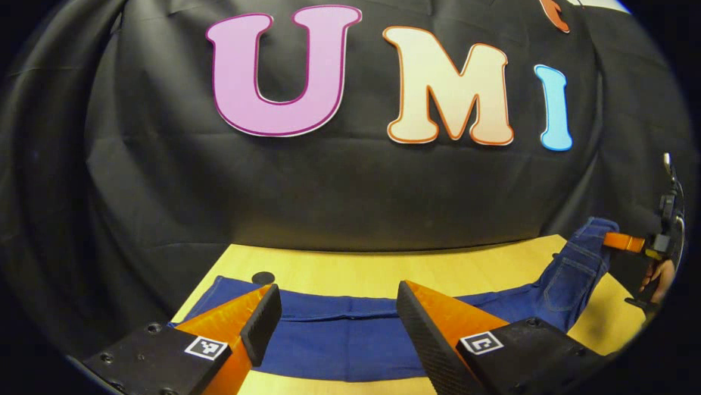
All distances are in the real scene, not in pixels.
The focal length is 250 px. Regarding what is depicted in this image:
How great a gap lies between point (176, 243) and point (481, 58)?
98.8 centimetres

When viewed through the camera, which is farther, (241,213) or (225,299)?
(241,213)

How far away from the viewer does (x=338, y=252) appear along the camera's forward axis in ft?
2.181

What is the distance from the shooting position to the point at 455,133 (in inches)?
18.97

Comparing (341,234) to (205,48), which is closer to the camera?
(205,48)

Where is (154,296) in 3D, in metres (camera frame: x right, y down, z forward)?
(-0.695, 0.422, 0.592)

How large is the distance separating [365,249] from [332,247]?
8.8cm

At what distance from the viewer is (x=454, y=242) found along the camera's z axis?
0.635m

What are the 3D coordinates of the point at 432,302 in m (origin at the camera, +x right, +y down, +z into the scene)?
(0.045, 0.065, 0.115)

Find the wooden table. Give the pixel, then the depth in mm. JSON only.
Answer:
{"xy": [383, 271], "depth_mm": 585}

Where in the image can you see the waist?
[597, 232]

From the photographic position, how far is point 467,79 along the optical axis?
439mm

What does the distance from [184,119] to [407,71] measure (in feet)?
1.635

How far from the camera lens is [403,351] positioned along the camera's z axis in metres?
0.329

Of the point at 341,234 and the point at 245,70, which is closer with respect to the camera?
the point at 245,70

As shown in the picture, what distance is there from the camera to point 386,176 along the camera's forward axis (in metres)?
0.520

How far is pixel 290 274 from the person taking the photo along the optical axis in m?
0.558

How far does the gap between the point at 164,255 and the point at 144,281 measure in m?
0.171

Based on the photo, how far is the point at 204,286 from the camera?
1.497ft
